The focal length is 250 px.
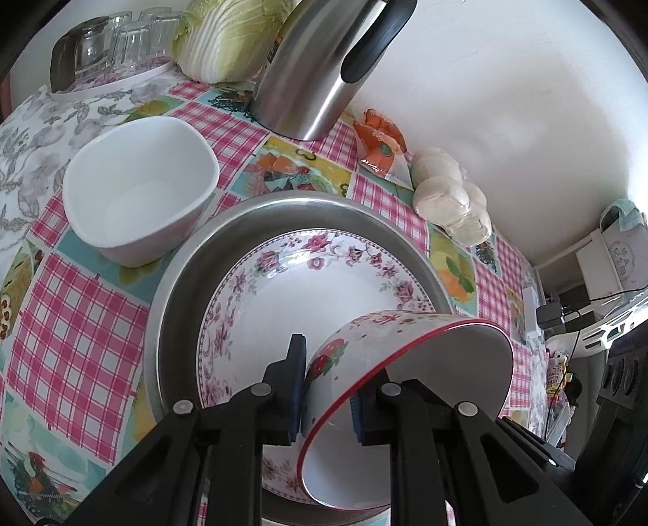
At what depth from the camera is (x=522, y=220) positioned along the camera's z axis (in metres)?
0.531

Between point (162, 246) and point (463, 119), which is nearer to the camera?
point (162, 246)

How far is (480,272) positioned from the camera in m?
0.377

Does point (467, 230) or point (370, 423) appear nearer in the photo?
point (370, 423)

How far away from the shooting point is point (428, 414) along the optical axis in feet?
0.216

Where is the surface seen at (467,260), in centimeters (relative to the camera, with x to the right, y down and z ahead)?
(23.6, -0.7, 36.9)

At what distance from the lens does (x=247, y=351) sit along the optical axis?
0.463 feet

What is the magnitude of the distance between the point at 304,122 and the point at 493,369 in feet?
1.031

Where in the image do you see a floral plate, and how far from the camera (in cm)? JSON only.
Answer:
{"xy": [305, 291], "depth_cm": 17.8}

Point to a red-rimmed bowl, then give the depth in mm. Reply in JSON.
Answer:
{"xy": [408, 336], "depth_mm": 79}

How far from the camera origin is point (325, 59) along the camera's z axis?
0.688 ft

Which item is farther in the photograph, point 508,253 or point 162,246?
point 508,253

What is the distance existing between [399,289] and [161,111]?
0.334 meters

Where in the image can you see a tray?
(122,82)

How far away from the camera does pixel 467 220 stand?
32.7cm

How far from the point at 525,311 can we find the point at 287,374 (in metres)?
0.590

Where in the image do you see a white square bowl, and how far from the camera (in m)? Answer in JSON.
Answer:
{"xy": [136, 188], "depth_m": 0.172}

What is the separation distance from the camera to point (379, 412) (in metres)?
0.068

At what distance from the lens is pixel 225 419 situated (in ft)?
0.198

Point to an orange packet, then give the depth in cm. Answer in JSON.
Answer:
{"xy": [379, 147], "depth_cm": 30.5}

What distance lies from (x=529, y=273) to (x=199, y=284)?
77.9 centimetres

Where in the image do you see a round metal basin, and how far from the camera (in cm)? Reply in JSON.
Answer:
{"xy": [181, 283], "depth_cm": 11.4}

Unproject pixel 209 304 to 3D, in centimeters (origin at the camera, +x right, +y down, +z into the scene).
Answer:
(-5.8, 2.0, 11.7)
